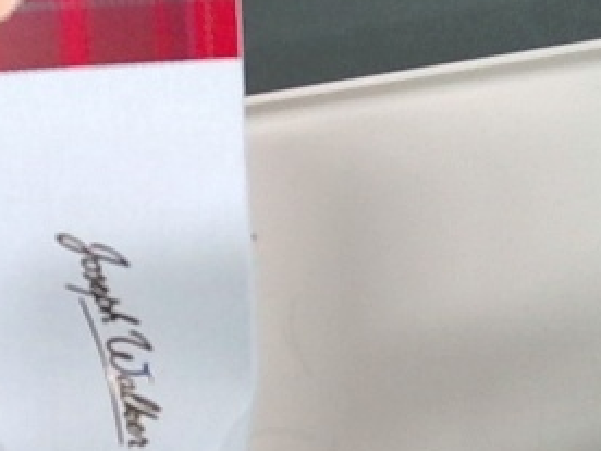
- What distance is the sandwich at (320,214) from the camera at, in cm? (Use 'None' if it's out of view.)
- None
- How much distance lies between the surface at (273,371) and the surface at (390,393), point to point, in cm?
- Approx. 4.2 cm.
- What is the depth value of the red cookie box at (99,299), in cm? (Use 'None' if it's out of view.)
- Approx. 10.3 cm.
